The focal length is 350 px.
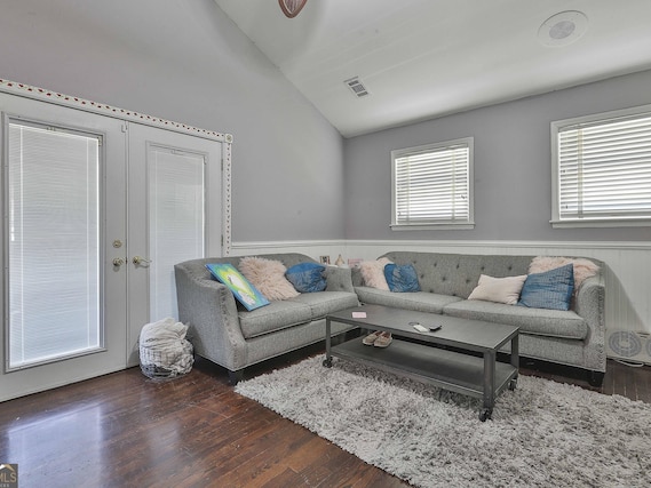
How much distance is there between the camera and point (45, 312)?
2332 mm

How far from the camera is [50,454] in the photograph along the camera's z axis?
1.63m

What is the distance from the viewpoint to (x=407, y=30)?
3.14 metres

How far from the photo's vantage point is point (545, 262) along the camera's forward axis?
328 cm

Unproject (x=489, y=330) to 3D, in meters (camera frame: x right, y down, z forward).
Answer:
(1.06, 0.56, 2.32)

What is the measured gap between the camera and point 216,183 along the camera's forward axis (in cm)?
339

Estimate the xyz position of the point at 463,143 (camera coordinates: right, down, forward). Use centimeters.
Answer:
(155, -114, 401)

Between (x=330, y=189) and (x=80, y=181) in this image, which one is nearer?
(x=80, y=181)

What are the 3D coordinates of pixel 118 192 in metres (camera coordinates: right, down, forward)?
(-1.63, -0.40, 2.68)

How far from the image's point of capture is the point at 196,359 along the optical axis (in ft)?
9.74

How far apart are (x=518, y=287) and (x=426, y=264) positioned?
1027 millimetres

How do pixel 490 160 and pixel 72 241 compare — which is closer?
pixel 72 241

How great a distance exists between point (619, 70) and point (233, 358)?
397 cm

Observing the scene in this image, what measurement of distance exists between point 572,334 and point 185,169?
3375 mm

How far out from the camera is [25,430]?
1.84 m

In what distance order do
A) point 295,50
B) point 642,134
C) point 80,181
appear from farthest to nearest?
point 295,50, point 642,134, point 80,181

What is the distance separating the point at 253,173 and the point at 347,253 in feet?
6.27

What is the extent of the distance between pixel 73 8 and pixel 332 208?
10.9 feet

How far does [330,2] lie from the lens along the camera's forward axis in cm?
307

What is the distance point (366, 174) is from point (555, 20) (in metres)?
2.52

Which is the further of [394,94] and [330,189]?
[330,189]

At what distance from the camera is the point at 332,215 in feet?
16.0

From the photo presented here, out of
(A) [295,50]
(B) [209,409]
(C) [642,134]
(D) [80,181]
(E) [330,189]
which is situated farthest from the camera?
(E) [330,189]
